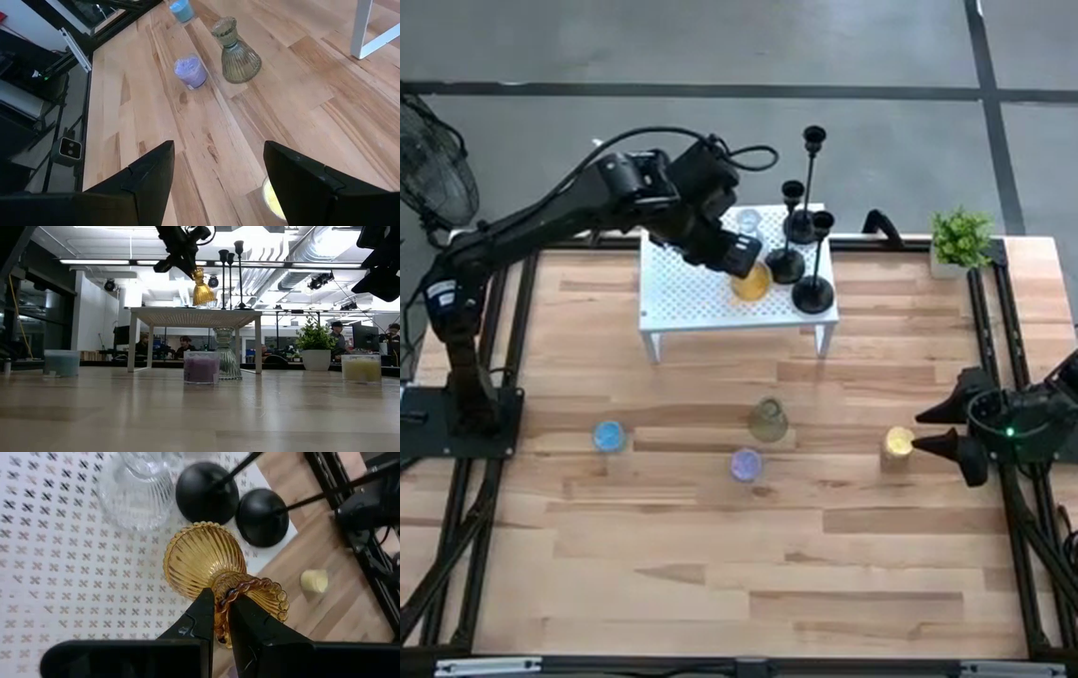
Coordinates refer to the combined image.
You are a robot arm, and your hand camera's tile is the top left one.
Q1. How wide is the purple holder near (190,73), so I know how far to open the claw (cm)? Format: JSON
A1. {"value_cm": 4.9}

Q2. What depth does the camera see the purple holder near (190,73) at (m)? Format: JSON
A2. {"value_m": 0.351}

